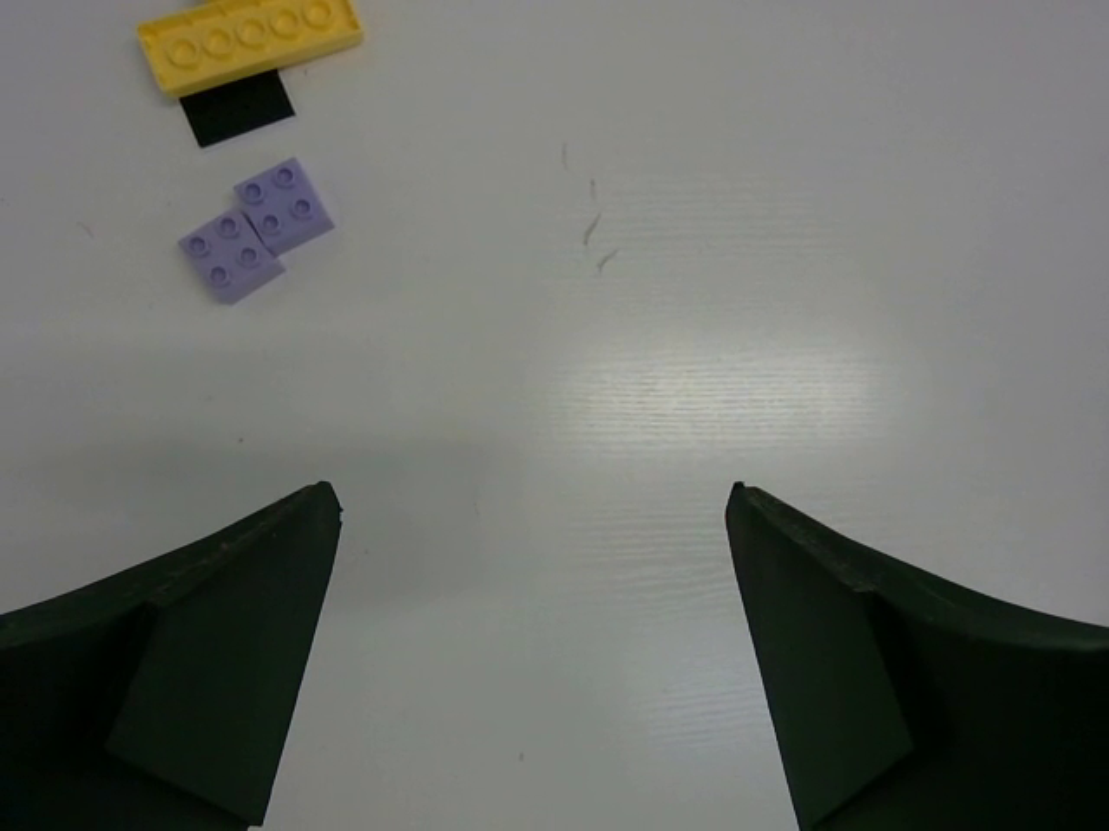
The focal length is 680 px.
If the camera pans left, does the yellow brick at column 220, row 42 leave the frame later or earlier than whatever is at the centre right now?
later
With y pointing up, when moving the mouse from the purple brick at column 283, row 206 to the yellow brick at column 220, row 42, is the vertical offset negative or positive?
positive
